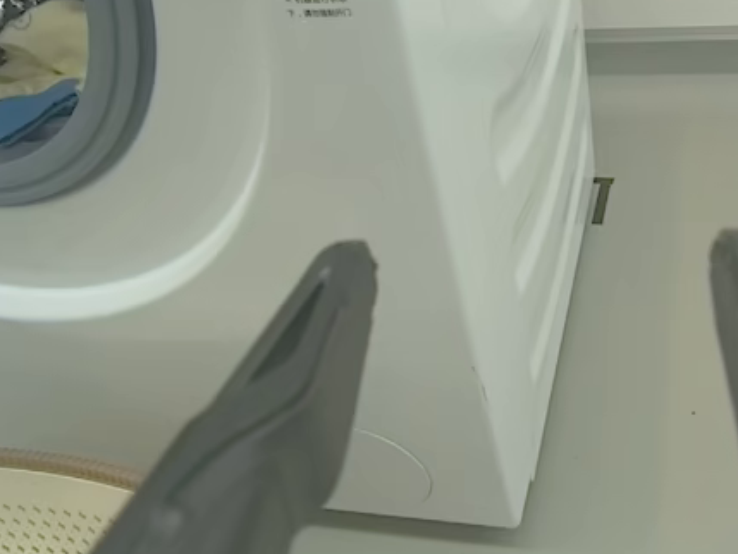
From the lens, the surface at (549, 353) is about 64.8 cm away.
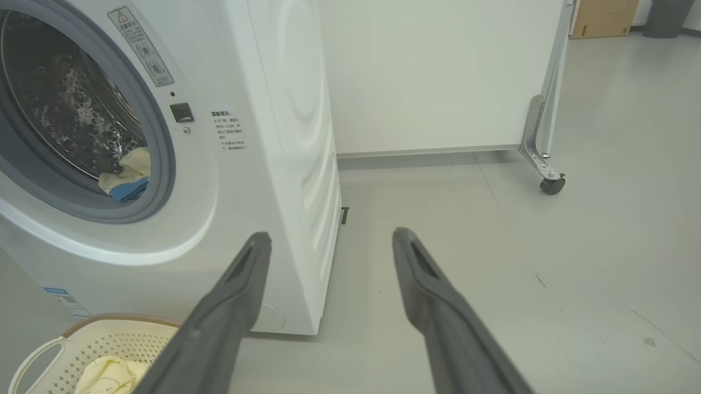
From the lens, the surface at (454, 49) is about 74.8 cm away.
